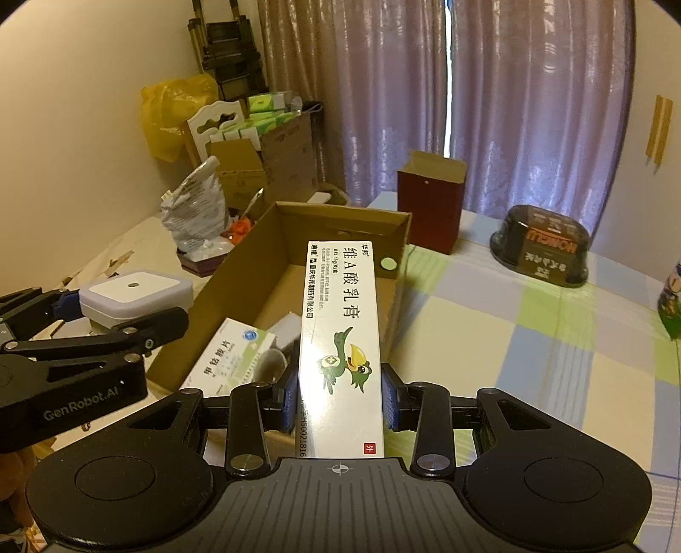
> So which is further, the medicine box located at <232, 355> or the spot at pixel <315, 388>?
The medicine box located at <232, 355>
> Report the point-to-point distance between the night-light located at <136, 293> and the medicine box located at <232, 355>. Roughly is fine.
21 centimetres
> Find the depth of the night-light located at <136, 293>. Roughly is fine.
15 centimetres
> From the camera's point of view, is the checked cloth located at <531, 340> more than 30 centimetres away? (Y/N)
Y
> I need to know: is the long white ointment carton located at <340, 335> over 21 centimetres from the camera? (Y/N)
N
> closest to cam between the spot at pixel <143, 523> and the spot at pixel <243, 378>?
The spot at pixel <143, 523>
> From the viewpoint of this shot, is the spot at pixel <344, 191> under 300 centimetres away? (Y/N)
Y
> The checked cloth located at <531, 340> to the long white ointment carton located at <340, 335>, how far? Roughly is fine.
40 centimetres
